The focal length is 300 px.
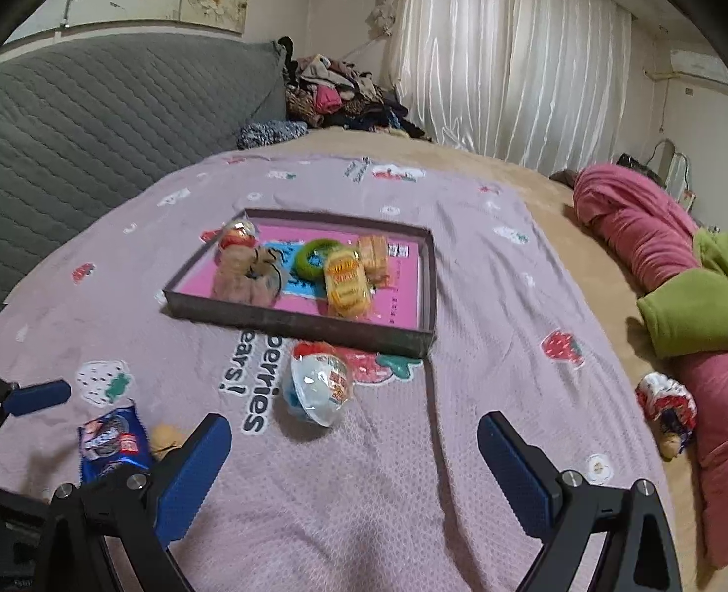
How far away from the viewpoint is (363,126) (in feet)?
5.47

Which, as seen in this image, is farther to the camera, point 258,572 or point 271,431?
point 271,431

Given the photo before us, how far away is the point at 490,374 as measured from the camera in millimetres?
268

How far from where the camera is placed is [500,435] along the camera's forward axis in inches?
3.54

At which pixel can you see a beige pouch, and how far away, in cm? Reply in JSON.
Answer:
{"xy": [245, 279], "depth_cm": 31.8}

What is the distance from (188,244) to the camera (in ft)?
1.40

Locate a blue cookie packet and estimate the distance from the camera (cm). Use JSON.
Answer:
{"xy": [112, 440], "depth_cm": 15.4}

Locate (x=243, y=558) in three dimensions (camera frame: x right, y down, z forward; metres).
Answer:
(-0.074, 0.158, 0.121)

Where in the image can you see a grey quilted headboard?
(88, 111)

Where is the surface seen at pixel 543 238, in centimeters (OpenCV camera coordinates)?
(36.8, -12.7, 53.9)

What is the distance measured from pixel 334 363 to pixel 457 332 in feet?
0.53

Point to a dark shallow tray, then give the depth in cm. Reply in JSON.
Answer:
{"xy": [305, 326], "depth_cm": 29.0}

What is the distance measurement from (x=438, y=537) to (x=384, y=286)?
28.2cm

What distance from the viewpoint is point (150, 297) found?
0.32m

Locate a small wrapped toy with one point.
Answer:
(667, 408)

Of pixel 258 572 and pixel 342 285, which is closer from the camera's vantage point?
pixel 258 572

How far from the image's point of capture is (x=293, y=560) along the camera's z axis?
0.418ft

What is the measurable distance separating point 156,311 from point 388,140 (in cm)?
133.8

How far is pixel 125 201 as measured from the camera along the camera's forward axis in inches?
24.63

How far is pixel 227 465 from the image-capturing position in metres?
0.17

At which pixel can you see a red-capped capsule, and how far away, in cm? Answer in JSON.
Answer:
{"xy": [236, 235], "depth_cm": 37.2}

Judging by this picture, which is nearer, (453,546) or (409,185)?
(453,546)

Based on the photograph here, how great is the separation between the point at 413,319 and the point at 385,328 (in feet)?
0.20
